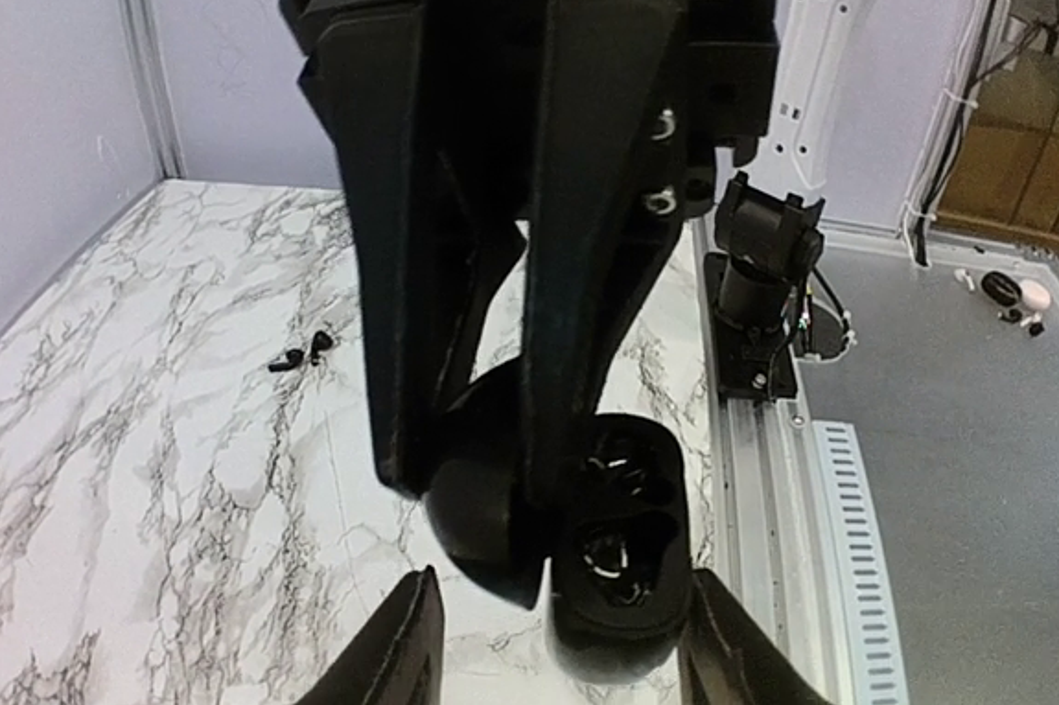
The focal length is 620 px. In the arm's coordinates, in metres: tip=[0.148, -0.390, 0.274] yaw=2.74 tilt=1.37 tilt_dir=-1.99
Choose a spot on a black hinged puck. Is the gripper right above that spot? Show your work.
Black hinged puck: pixel (616, 553)
Spot straight below the gripper: (558, 600)
Offset right in the picture ≈ 0.009 m
Offset up in the picture ≈ 0.003 m
Picture right, in the arm's axes = (cos(yaw), sin(yaw)) = (cos(2.74), sin(2.74)) = (-0.920, 0.391)
Picture up, in the arm's axes = (-sin(yaw), cos(yaw)) = (-0.391, -0.920)
Move = offset right * picture right + offset up * picture up = 0.009 * (-0.920, 0.391) + 0.003 * (-0.391, -0.920) = (-0.009, 0.001) m
New position = tip + move = (0.148, -0.390) + (-0.009, 0.001) = (0.139, -0.389) m
Length of the move = sqrt((-0.009)^2 + 0.001^2) = 0.009 m
Lined up (within 0.02 m)? 0.009 < 0.02, so yes
